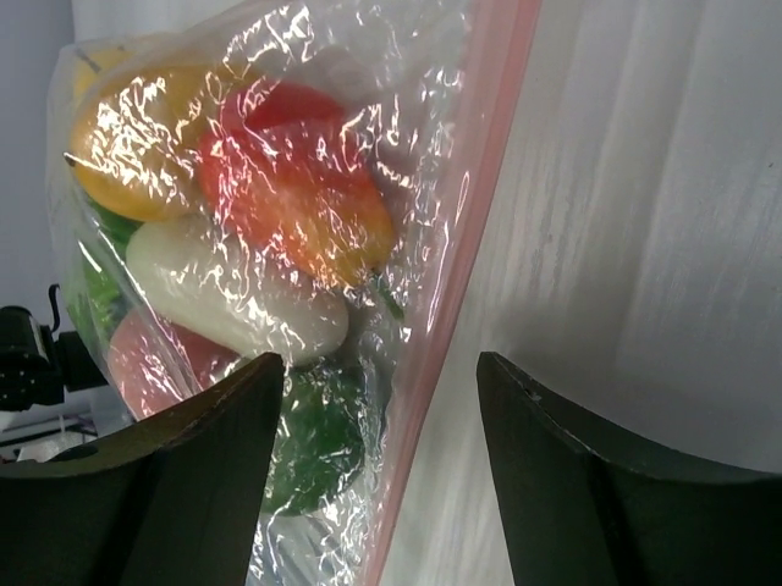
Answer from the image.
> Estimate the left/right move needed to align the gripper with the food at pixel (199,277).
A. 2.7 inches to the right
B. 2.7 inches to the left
B
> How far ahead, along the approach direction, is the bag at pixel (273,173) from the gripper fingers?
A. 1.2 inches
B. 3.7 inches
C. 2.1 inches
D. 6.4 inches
C
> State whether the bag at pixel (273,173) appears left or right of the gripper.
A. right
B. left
B
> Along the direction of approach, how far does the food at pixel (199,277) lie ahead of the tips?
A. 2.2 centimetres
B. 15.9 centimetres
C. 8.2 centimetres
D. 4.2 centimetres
D
